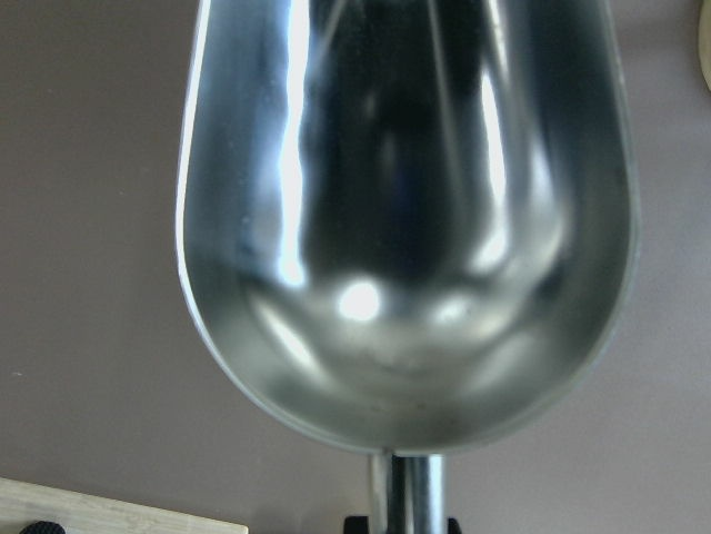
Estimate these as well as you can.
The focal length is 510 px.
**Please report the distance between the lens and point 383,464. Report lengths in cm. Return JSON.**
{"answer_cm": 8.7}

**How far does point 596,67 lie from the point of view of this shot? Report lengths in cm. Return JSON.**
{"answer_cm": 17.3}

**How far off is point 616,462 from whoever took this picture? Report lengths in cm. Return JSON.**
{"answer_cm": 46.5}

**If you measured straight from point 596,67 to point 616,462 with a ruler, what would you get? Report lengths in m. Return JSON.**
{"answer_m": 0.411}

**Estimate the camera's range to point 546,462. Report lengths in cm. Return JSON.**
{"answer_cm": 45.5}

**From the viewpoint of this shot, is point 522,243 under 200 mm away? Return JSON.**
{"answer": true}

